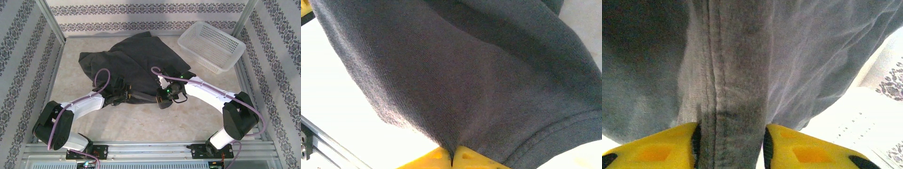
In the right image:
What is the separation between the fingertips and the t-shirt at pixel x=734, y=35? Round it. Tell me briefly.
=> Looks like 5 cm.
